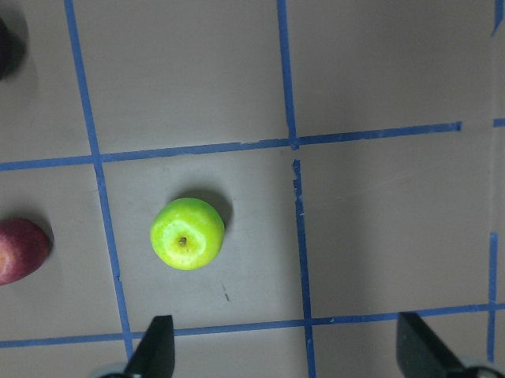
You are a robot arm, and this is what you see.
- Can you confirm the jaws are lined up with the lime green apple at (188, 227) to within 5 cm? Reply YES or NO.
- NO
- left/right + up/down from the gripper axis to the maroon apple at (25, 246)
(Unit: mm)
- Move 279 mm to the left and 36 mm down.
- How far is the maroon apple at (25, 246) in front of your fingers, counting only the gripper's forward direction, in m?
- I'd say 0.256 m.
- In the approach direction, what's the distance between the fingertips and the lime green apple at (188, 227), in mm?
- 233 mm ahead.
